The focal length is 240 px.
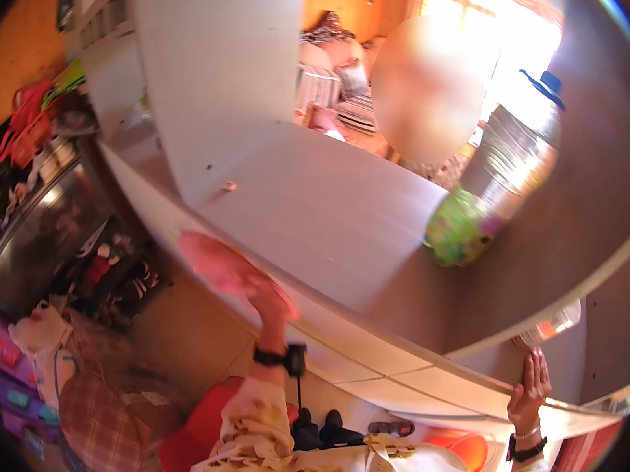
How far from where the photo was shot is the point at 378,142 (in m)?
1.830

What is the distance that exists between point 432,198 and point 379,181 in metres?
0.126

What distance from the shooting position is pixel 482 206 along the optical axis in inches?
9.49

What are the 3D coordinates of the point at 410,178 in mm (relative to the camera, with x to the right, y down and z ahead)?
(215, -127, 504)

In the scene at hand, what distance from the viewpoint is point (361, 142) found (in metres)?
1.766

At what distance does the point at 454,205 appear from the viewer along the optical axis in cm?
28.7

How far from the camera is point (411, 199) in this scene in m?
0.463

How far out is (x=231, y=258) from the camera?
15.03 inches

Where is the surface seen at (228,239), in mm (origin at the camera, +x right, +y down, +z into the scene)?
(-139, 7, 373)

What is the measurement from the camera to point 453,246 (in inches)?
12.25

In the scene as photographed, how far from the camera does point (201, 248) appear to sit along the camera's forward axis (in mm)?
386

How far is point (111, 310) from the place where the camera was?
1007mm

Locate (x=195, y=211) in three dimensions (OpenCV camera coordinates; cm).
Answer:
(-20.5, -4.1, 38.1)
